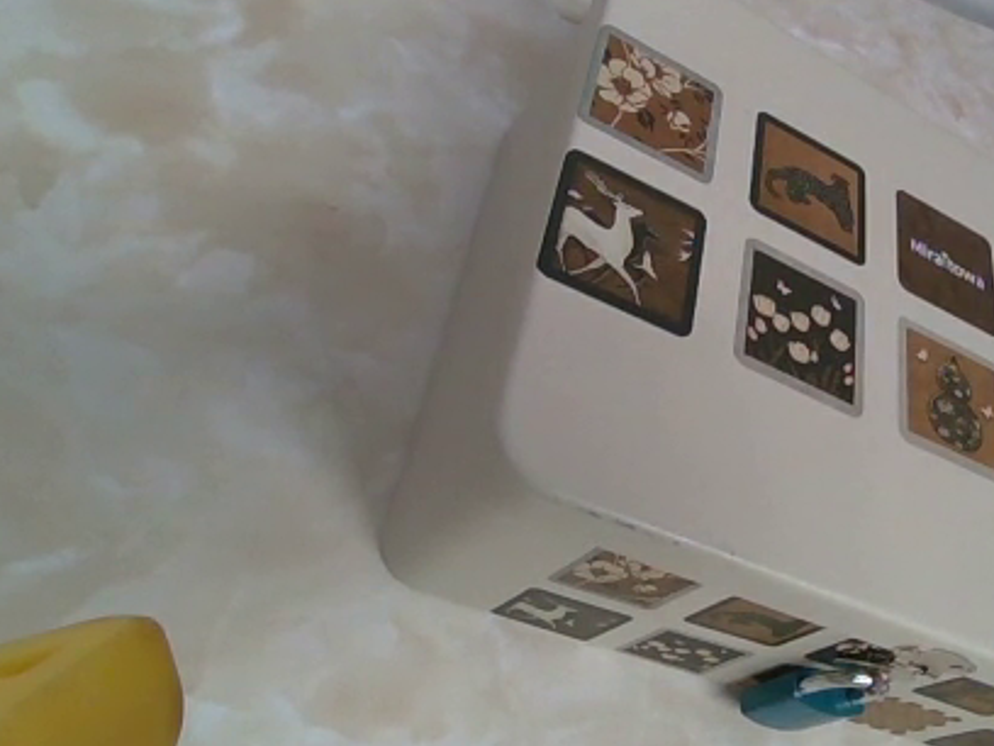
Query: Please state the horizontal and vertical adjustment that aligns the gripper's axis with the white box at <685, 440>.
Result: Right 0.7 cm, down 4.0 cm.
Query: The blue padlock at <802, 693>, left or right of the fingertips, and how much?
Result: Right 4.0 cm.
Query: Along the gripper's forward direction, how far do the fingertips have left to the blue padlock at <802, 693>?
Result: 11.4 cm.
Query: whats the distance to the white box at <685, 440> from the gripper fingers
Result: 11.2 cm.
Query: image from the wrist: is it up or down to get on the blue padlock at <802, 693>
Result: Down.
